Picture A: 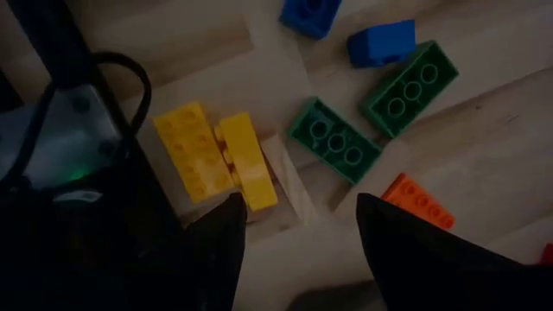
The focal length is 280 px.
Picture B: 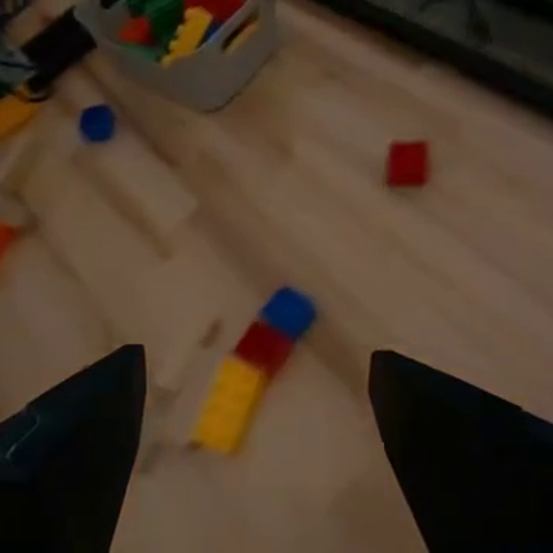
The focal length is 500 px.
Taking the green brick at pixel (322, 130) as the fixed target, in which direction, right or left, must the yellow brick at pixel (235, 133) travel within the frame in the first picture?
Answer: right
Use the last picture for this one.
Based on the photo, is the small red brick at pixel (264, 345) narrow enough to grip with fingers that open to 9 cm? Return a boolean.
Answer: true
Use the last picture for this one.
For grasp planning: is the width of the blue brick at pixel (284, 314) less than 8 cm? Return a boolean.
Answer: true
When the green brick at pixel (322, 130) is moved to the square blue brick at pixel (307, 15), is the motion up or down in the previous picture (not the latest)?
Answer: up
